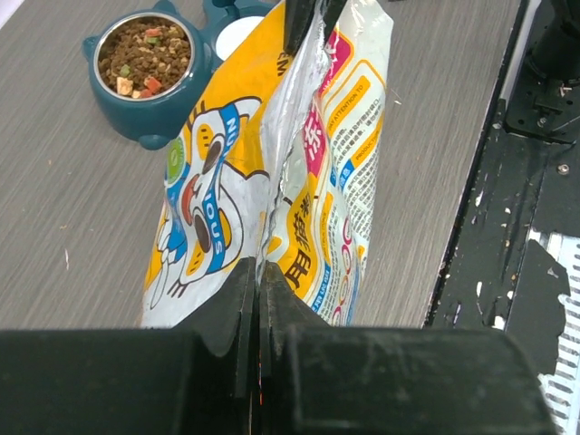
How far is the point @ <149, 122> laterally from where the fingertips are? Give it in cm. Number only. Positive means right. -12.5
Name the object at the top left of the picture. a teal bowl of dry food
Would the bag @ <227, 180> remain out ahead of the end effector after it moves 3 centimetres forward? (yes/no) Yes.
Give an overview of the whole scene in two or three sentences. A yellow, white and blue plastic bag with cartoon faces stands on a grey wood-grain surface, its top pinched by something black, while dark gripper jaws point toward it from below. A teal bowl of brown dry food sits behind it, attached to another teal piece with something round and white in it. On the right, past the edge of the surface, are black scuffed parts and a white panel full of holes.
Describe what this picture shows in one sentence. A dark gripper is in front of a colourful, crumpled plastic bag on a grey wood-look surface, with a teal bowl of brown dry food nearby.
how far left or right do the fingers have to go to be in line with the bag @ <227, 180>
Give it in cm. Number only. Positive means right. -1.3
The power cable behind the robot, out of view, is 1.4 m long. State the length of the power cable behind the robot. 1.4 m
